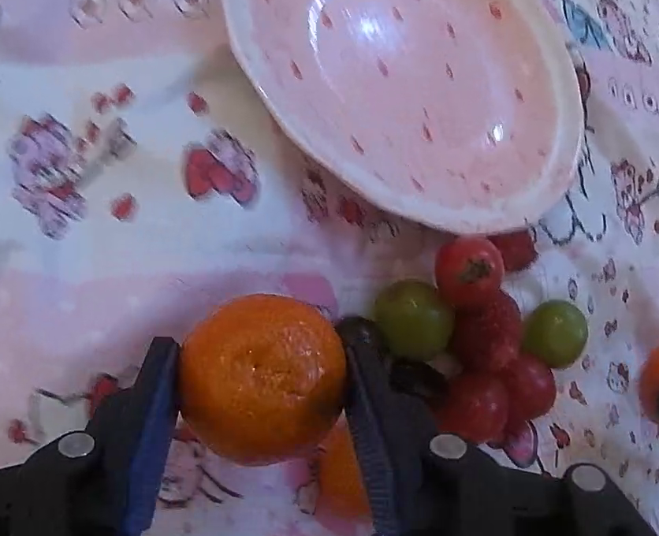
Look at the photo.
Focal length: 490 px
[request] From where the camera sits, does the grapes near (413, 318) lie nearer than the smaller mandarin near (263, 377)? Answer in JSON.
[reply] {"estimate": false}
[request] camera-to-spot at (478, 287) minus camera-to-spot at (139, 356)? [cm] Roughly is fine. Answer in JSON.
[reply] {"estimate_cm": 3}
[request] how far away is the grapes near (413, 318) from the spot at (478, 287)
[cm] Roughly is fine. Answer in JSON.
[reply] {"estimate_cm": 3}
